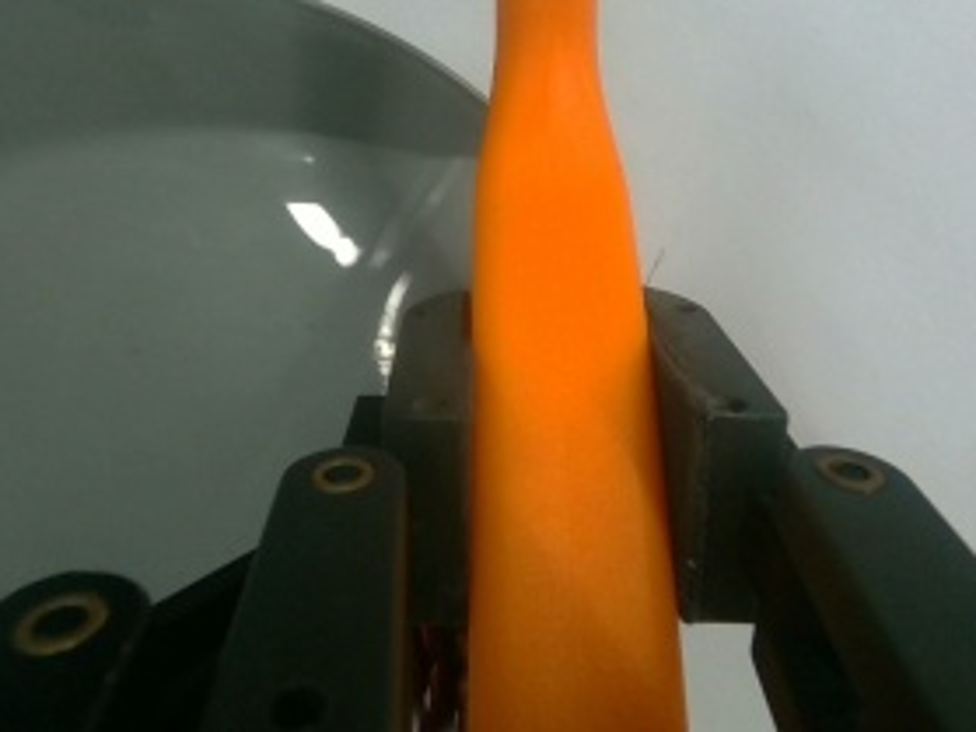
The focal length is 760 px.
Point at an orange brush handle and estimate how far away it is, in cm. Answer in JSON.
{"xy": [571, 635], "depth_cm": 7.4}
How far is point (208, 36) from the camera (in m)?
0.172
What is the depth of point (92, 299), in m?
0.168
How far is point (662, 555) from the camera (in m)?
0.080
